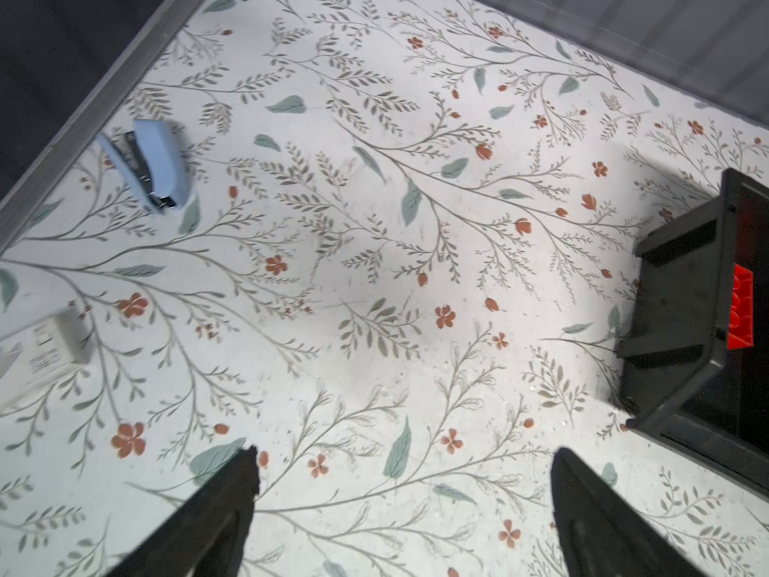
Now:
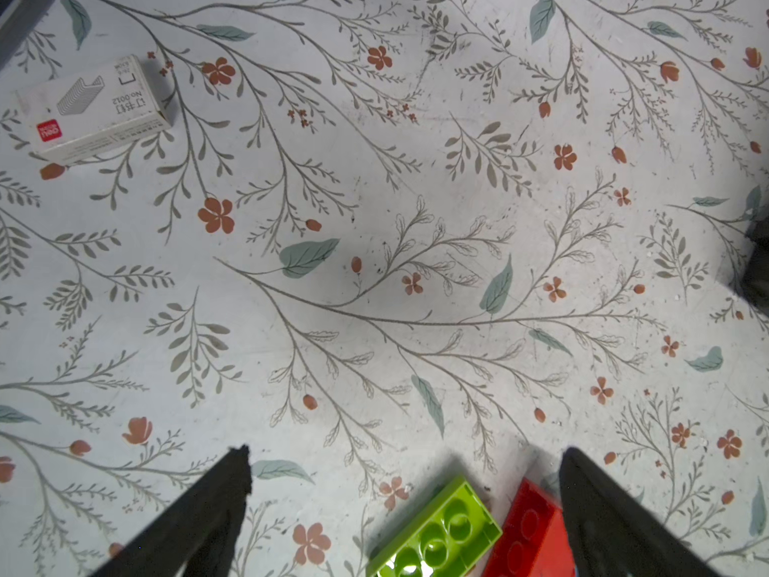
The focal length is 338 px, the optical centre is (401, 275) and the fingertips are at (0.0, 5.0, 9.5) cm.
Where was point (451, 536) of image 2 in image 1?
out of view
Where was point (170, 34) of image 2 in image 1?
[90, 282]
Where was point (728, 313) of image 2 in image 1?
[612, 428]
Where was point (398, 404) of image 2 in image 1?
out of view
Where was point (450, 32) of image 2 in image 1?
[335, 231]
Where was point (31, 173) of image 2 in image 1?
out of view
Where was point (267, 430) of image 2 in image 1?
out of view
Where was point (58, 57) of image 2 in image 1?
out of view
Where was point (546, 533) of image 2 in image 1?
out of view
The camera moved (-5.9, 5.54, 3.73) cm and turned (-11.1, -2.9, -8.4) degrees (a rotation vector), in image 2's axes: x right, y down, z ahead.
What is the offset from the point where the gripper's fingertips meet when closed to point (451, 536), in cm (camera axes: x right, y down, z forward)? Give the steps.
Same point in image 1: out of view, so can't triangulate
Depth by eye ≈ 16.7 cm
Right of the camera ≈ 2.5 cm
Down from the camera ≈ 12.1 cm
From the fingertips = (right, down, depth) − fingertips = (2.5, 12.1, 16.7) − (0.0, 5.0, 9.5) = (2.5, 7.1, 7.2) cm
Between the fingers? no
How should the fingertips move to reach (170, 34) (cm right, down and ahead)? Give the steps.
Same point in image 1: (90, 282)
Lens distortion: small, but non-square pixels can throw off triangulation
Depth by eye ≈ 18.3 cm
Right of the camera ≈ -12.6 cm
Down from the camera ≈ -12.2 cm
From the fingertips = (right, down, depth) − fingertips = (-12.6, -12.2, 18.3) − (0.0, 5.0, 9.5) = (-12.6, -17.2, 8.8) cm
Between the fingers? no
